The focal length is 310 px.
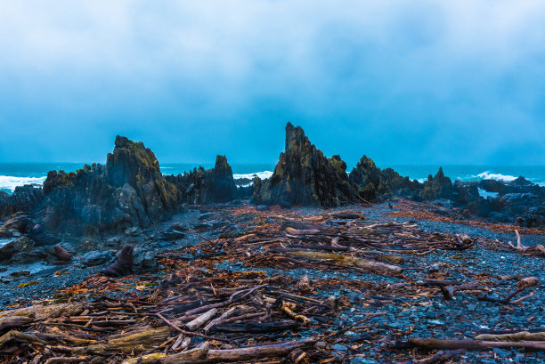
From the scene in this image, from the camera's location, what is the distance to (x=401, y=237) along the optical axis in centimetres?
1296

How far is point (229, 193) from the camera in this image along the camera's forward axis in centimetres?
3600

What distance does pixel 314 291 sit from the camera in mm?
7141

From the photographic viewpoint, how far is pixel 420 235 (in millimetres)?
13344

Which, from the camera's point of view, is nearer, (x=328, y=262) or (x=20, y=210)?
(x=328, y=262)

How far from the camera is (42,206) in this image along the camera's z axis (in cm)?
2247

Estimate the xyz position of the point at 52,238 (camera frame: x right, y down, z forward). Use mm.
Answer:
(-13486, 3501, 18938)

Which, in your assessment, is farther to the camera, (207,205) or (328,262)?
(207,205)

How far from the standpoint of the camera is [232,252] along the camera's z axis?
1182 cm

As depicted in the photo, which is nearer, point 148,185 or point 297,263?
point 297,263

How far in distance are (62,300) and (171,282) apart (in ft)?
7.68

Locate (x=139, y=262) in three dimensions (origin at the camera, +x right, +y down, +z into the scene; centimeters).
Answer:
(-450, 274, 1043)

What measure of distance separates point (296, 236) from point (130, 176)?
58.0 feet

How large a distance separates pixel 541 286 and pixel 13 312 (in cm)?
1117

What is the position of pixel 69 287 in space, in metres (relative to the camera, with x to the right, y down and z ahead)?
(-6.00, 3.14, 9.13)

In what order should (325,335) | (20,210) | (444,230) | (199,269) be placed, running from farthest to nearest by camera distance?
(20,210) > (444,230) > (199,269) > (325,335)

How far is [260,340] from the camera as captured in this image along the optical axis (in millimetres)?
4953

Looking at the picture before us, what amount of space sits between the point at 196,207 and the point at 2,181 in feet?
242

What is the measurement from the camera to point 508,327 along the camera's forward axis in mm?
5074

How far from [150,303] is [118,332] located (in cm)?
115

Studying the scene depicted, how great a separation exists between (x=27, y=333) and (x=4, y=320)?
732 mm

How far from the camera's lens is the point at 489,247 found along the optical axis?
12031 mm

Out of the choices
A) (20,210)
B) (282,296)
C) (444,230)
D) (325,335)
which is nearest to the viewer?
(325,335)
